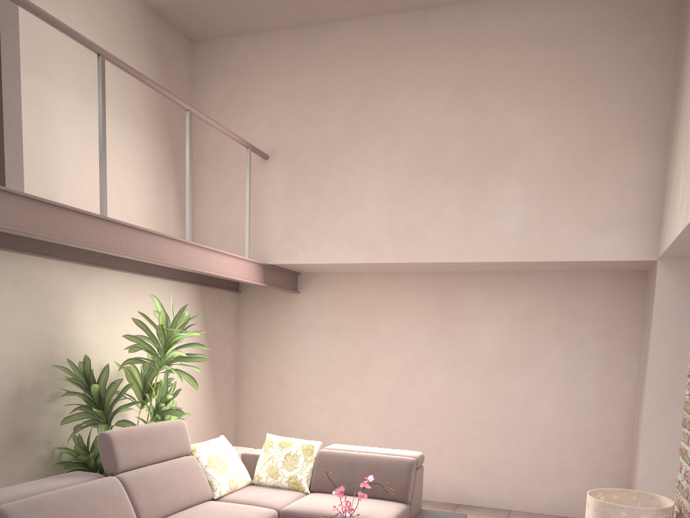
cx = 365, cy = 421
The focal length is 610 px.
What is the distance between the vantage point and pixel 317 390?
6.40 meters

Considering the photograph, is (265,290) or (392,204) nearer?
(392,204)

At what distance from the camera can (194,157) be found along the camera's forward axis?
19.1ft

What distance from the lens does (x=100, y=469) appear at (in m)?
4.47

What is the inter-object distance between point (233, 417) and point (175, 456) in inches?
98.8

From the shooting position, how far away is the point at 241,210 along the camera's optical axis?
571cm

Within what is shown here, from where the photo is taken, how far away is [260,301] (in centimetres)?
650

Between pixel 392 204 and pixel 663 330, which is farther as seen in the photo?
pixel 392 204

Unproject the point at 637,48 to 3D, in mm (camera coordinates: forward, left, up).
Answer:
(4529, -2012, 2767)

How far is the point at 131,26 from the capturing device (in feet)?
16.2

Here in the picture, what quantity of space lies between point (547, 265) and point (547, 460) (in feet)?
5.84

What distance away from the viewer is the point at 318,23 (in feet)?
17.3

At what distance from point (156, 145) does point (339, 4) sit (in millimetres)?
1918

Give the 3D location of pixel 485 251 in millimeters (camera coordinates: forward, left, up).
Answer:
(5036, -988, 1404)

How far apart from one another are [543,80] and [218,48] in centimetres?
297

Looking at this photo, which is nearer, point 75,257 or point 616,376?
point 75,257

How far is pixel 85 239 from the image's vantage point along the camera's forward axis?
361 cm

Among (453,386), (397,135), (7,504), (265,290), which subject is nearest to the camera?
(7,504)

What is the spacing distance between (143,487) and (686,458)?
3.00m

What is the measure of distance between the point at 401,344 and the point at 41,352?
3191 millimetres

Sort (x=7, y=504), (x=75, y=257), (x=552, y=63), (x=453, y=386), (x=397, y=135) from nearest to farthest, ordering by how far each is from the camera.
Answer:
(x=7, y=504), (x=75, y=257), (x=552, y=63), (x=397, y=135), (x=453, y=386)

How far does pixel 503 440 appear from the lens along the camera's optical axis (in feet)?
19.1

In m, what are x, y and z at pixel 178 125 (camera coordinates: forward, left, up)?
(5.59, 1.71, 2.71)
